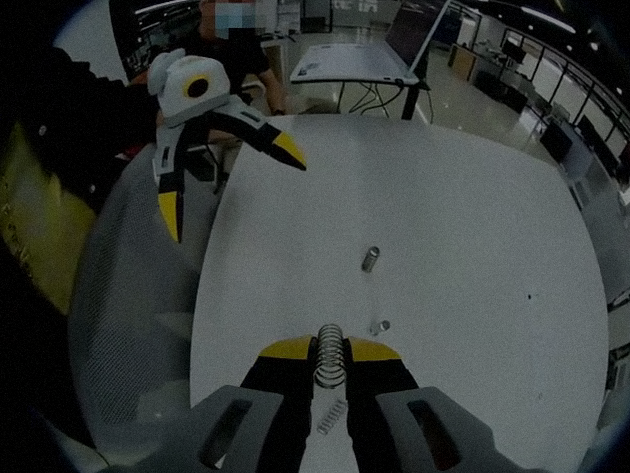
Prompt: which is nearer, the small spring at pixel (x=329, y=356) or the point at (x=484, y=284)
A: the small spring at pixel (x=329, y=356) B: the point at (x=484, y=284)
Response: A

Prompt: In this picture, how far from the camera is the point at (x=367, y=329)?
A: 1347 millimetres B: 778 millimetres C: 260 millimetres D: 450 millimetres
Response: C

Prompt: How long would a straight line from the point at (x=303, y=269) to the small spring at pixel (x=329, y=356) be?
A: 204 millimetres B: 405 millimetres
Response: A

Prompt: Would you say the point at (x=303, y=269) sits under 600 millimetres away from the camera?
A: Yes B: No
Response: A

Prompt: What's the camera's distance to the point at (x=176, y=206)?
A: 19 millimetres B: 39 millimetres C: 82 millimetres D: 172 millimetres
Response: D

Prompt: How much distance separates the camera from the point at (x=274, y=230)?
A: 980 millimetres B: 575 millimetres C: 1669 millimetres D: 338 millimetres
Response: D

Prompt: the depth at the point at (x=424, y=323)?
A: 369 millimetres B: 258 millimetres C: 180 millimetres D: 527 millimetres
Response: B

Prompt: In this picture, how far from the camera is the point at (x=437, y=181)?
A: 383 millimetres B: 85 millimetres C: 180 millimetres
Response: A

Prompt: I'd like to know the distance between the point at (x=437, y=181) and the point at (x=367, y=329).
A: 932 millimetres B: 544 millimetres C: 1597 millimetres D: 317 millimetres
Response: D

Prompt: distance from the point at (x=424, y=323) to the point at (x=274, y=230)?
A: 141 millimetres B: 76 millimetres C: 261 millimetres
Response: C

